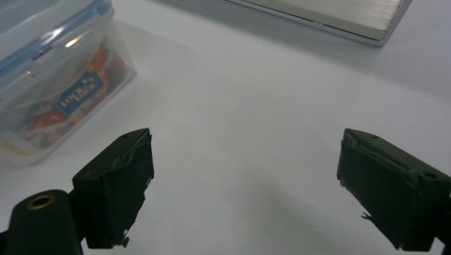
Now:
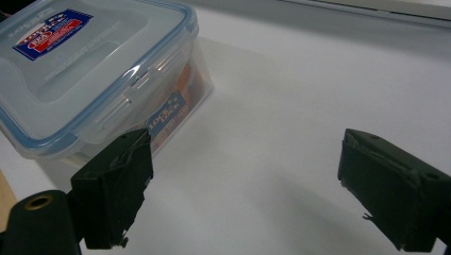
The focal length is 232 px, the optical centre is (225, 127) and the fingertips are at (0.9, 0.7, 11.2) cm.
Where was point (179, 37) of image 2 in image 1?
[88, 18]
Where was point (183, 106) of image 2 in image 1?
[101, 88]
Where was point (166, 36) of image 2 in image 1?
[75, 15]
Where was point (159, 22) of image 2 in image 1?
[68, 3]
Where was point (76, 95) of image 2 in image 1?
out of view
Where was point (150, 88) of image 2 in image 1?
[57, 65]
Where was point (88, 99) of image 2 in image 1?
out of view
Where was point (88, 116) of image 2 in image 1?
out of view
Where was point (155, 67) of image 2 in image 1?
[62, 44]
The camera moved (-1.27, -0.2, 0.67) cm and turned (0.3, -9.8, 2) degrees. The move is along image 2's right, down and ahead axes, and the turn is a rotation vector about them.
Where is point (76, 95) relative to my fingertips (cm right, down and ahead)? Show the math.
In image 1: out of view, so can't triangulate
Estimated depth ≈ 12.4 cm
Right of the camera = (x − centre x) × depth ÷ focal length = (76 − 225) × 12.4 ÷ 232 = -8.0 cm
Down from the camera = (y − centre y) × depth ÷ focal length = (95 − 127) × 12.4 ÷ 232 = -1.7 cm
From the fingertips = (right, down, depth) − fingertips = (-8.0, -1.7, 12.4) − (0.9, 0.7, 11.2) = (-8.9, -2.4, 1.2) cm
Between the fingers? no
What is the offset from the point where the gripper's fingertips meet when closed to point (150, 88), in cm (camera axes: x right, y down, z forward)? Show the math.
In image 1: (57, 65)
Lens distortion: too large to triangulate
Estimated depth ≈ 13.5 cm
Right of the camera = (x − centre x) × depth ÷ focal length = (150 − 225) × 13.5 ÷ 232 = -4.4 cm
Down from the camera = (y − centre y) × depth ÷ focal length = (88 − 127) × 13.5 ÷ 232 = -2.3 cm
From the fingertips = (right, down, depth) − fingertips = (-4.4, -2.3, 13.5) − (0.9, 0.7, 11.2) = (-5.3, -3.0, 2.3) cm
Between the fingers? no
